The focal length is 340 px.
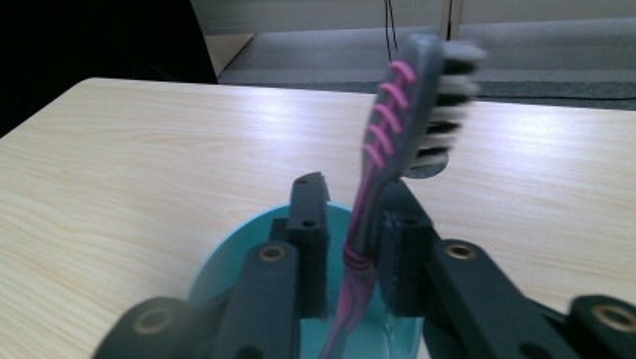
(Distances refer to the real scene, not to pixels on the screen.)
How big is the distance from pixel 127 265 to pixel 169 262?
0.038m

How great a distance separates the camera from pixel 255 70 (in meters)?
1.823

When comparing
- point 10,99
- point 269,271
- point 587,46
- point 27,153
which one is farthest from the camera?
point 587,46

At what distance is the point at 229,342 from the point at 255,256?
0.077 ft

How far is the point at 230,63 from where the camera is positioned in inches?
76.30

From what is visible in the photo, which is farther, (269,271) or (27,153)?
(27,153)

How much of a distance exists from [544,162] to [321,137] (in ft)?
0.613

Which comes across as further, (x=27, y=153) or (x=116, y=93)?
(x=116, y=93)

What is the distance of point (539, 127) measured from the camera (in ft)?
0.930

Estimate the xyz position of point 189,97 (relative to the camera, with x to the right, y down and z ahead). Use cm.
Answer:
(-16.7, -10.6, 43.3)

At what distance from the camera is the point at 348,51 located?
1739 millimetres

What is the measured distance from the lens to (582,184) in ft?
0.787

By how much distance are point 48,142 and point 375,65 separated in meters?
1.418

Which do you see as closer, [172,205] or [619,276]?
[619,276]

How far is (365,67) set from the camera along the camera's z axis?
161.6 cm

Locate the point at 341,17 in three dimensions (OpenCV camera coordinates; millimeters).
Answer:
(96, -652, 1347)

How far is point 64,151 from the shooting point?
1.335 feet

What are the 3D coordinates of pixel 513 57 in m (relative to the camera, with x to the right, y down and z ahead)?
(0.826, -0.516, 1.415)

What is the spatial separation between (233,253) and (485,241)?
0.172 m

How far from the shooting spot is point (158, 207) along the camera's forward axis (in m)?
0.309

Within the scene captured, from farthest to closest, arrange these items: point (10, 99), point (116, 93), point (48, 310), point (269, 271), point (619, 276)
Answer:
point (10, 99) > point (116, 93) > point (48, 310) > point (619, 276) > point (269, 271)

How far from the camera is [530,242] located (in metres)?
0.219

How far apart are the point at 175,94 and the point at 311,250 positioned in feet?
1.410
